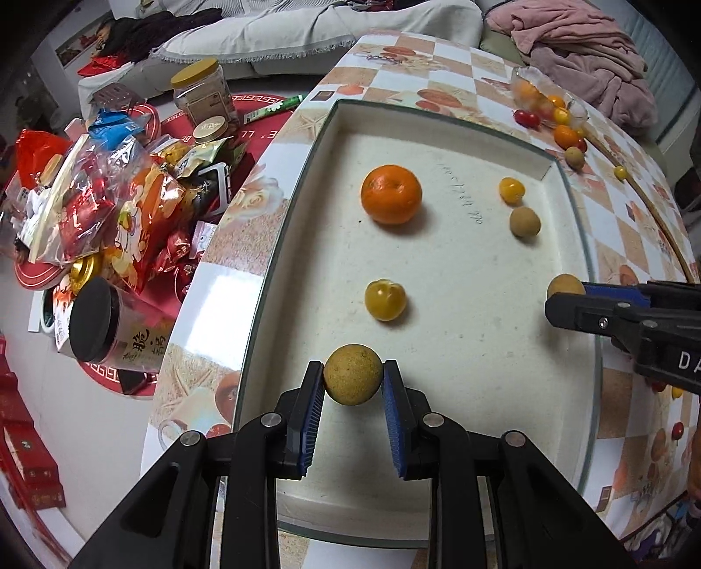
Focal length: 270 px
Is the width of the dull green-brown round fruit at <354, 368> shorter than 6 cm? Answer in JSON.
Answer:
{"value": true}
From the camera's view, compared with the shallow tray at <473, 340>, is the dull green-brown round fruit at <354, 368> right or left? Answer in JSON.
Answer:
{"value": "left"}
